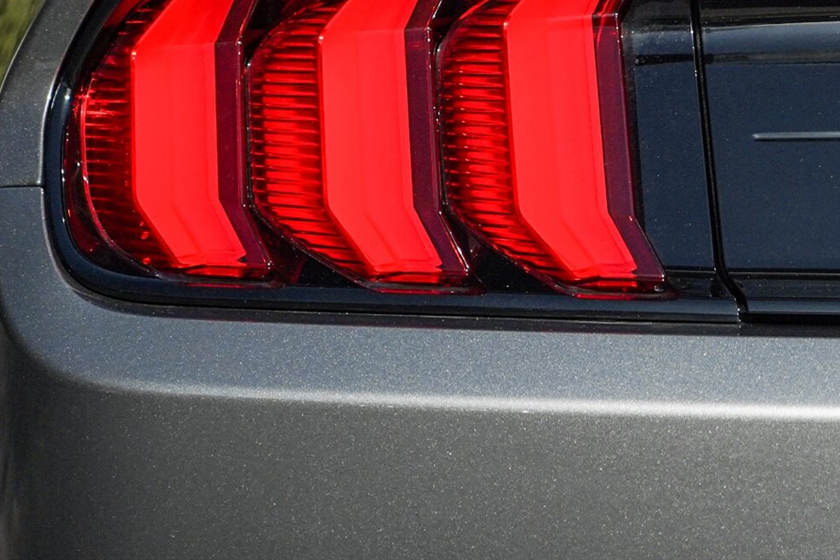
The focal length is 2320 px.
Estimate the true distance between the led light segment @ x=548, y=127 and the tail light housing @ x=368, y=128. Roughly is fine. About 0.1m.
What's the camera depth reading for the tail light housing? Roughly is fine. About 1.4m.
